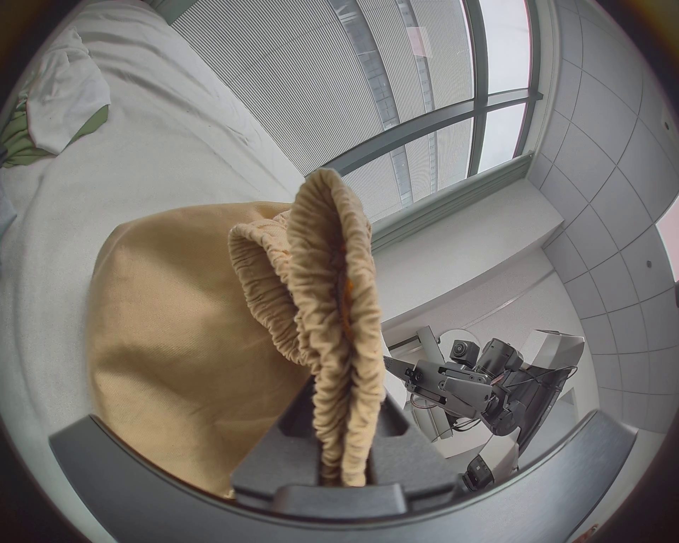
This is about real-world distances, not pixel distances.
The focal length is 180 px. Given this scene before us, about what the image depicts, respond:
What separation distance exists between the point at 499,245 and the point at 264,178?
2.347 metres

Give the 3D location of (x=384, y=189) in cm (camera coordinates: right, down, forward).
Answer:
(39.2, -69.5, 144.6)

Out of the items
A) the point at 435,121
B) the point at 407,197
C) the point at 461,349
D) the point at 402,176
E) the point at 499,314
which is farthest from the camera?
the point at 499,314

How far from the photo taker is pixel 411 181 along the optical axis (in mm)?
1451

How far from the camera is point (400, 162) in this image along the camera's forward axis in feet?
4.128

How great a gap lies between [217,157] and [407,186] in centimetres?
155.7

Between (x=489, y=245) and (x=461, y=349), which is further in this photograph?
(x=489, y=245)

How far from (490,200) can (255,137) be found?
2.465 m

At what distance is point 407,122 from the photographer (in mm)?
1060

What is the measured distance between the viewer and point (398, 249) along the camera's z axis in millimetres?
2002

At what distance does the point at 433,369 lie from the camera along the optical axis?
0.679 feet

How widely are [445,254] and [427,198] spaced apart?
2.115ft

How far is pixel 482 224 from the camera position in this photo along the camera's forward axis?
173.4cm

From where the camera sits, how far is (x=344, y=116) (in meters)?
0.955

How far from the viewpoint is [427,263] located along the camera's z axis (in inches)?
73.94

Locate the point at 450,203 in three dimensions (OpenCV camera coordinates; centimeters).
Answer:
(118.7, -72.9, 168.6)

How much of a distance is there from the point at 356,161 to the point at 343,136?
193mm

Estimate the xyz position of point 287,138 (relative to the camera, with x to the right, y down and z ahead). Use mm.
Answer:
(-316, -826, 960)

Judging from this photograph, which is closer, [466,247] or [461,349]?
[461,349]

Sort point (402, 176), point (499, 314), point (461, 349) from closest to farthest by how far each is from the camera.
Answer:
point (461, 349), point (402, 176), point (499, 314)

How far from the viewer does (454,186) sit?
154.3 centimetres

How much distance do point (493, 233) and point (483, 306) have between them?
94.5 centimetres
